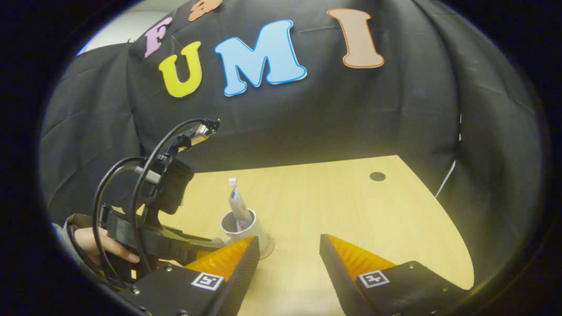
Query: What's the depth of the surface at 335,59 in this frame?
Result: roughly 450 mm
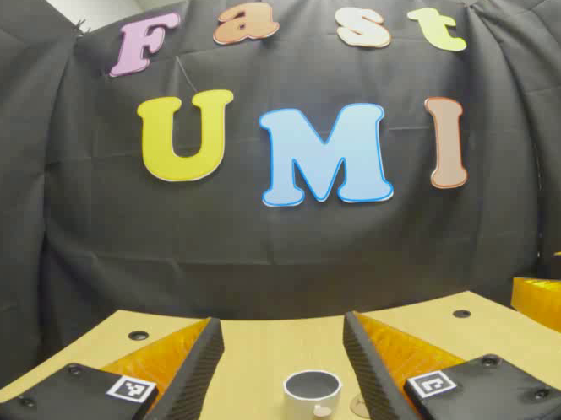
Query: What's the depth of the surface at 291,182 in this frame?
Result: roughly 616 mm
